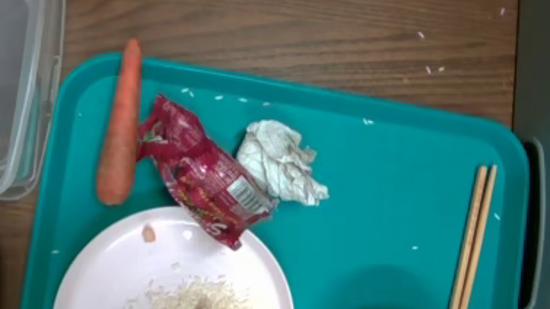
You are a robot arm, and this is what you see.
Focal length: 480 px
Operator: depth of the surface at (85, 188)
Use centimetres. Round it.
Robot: 36 cm
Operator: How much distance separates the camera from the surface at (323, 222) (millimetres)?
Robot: 409 mm
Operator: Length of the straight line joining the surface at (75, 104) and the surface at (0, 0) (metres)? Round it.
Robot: 0.10 m
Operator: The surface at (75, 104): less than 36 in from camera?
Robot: yes
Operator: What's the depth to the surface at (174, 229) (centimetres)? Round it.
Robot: 37 cm
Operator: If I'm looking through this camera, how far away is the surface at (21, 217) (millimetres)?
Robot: 351 mm
